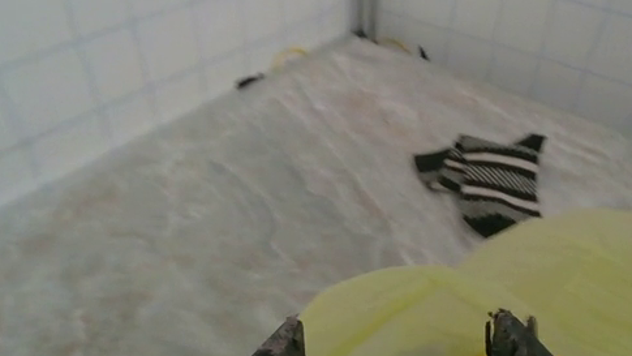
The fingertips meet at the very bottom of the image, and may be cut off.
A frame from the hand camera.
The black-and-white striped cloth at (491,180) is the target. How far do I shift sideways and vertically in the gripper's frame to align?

97 mm right, 172 mm down

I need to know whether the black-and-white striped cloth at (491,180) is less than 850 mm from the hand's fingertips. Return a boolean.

true

